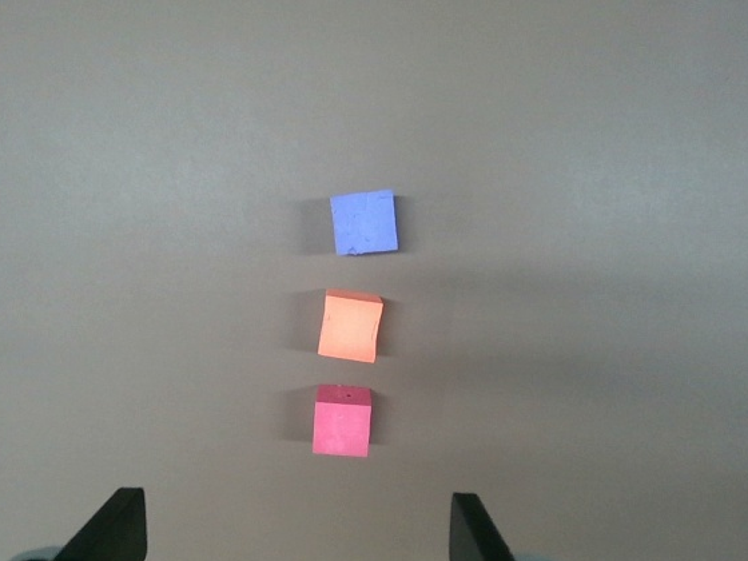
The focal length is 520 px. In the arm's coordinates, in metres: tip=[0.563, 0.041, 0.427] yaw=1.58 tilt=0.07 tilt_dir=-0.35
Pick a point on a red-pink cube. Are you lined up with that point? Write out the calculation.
Red-pink cube: at (342, 421)
Where the gripper would land: (330, 330)
Gap right in the picture ≈ 0.011 m
Gap up in the picture ≈ -0.099 m
Picture right, in the arm's axes = (cos(yaw), sin(yaw)) = (cos(1.58), sin(1.58)) = (-0.009, 1.000)
Picture up, in the arm's axes = (-sin(yaw), cos(yaw)) = (-1.000, -0.009)
Move = gap right * picture right + gap up * picture up = 0.011 * (-0.009, 1.000) + (-0.099) * (-1.000, -0.009) = (0.099, 0.012) m
Goal = tip + move = (0.563, 0.041) + (0.099, 0.012) = (0.662, 0.053) m
Distance to move = sqrt(0.099^2 + 0.012^2) = 0.100 m
Lined up (within 0.02 m)? 0.100 >= 0.02, so no
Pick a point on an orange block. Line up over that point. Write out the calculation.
Orange block: at (351, 326)
Where the gripper would land: (330, 330)
Gap right in the picture ≈ 0.022 m
Gap up in the picture ≈ 0.004 m
Picture right, in the arm's axes = (cos(yaw), sin(yaw)) = (cos(1.58), sin(1.58)) = (-0.009, 1.000)
Picture up, in the arm's axes = (-sin(yaw), cos(yaw)) = (-1.000, -0.009)
Move = gap right * picture right + gap up * picture up = 0.022 * (-0.009, 1.000) + 0.004 * (-1.000, -0.009) = (-0.004, 0.022) m
Goal = tip + move = (0.563, 0.041) + (-0.004, 0.022) = (0.559, 0.063) m
Distance to move = sqrt((-0.004)^2 + 0.022^2) = 0.022 m
Lined up before moving (within 0.02 m)? 0.022 >= 0.02, so no
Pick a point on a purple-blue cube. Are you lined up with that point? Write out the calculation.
Purple-blue cube: at (363, 222)
Where the gripper would land: (330, 330)
Gap right in the picture ≈ 0.036 m
Gap up in the picture ≈ 0.109 m
Picture right, in the arm's axes = (cos(yaw), sin(yaw)) = (cos(1.58), sin(1.58)) = (-0.009, 1.000)
Picture up, in the arm's axes = (-sin(yaw), cos(yaw)) = (-1.000, -0.009)
Move = gap right * picture right + gap up * picture up = 0.036 * (-0.009, 1.000) + 0.109 * (-1.000, -0.009) = (-0.109, 0.035) m
Goal = tip + move = (0.563, 0.041) + (-0.109, 0.035) = (0.454, 0.076) m
Distance to move = sqrt((-0.109)^2 + 0.035^2) = 0.114 m
Lined up (within 0.02 m)? 0.114 >= 0.02, so no
